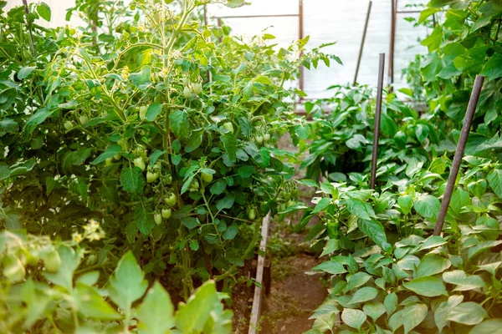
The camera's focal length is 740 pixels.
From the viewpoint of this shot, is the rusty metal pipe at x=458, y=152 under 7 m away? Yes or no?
Yes.
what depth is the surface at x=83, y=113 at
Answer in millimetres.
2775 mm.
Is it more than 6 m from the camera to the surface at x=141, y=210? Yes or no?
No.
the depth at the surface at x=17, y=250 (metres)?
1.889 m.
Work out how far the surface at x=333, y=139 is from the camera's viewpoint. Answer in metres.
3.890 m.
